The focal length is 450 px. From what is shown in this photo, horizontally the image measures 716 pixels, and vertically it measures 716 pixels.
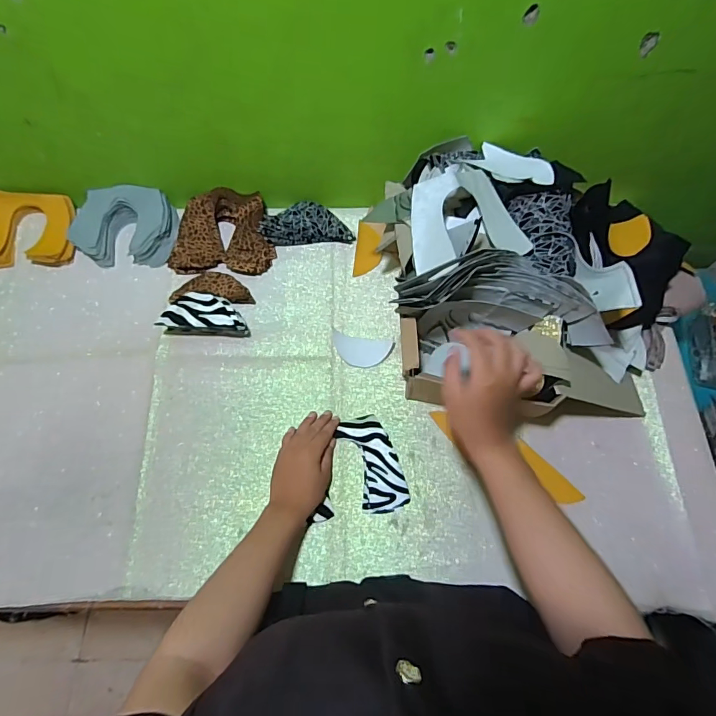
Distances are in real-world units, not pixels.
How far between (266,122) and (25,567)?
65.8cm

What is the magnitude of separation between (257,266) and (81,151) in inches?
11.89

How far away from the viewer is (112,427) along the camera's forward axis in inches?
24.68

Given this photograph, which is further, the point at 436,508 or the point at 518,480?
the point at 436,508

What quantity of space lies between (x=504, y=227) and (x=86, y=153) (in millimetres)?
617

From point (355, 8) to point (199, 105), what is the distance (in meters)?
0.247

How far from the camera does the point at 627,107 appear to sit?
586 mm

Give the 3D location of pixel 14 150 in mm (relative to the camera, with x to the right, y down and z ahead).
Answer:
(-504, -306, 653)

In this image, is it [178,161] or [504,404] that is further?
[178,161]

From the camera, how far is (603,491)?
0.592 meters

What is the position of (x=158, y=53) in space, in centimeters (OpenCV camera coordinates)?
(-23.7, -36.4, 52.7)

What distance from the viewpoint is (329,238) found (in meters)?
0.728

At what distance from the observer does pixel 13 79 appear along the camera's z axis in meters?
0.554

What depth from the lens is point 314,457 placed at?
57.0cm

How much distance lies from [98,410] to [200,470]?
175 mm

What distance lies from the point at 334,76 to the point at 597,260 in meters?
0.396

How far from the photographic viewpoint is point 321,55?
52.8 cm

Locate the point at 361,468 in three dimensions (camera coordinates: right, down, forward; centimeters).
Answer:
(0.5, 14.7, 60.0)

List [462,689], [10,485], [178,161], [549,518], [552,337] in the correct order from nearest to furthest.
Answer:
[462,689] → [549,518] → [552,337] → [10,485] → [178,161]

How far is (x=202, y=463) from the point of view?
1.994ft

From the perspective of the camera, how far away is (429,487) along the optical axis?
1.962 feet

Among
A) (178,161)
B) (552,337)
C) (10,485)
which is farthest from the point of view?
(178,161)

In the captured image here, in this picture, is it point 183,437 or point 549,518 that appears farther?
point 183,437
